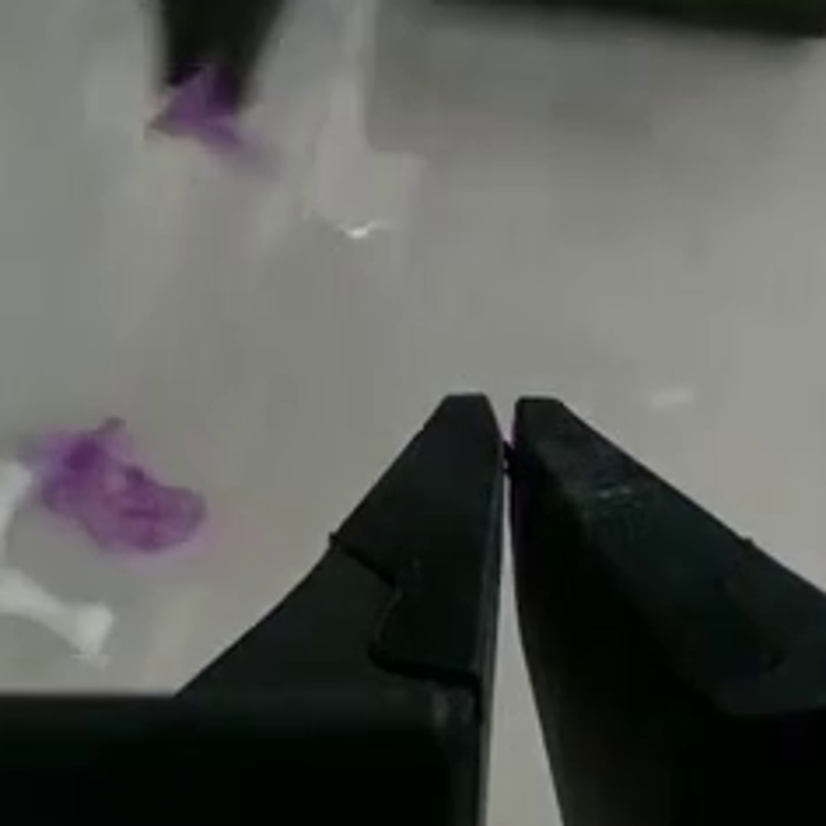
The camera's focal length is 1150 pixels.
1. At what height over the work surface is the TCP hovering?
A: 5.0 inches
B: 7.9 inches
A
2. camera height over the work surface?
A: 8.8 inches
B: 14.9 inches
A
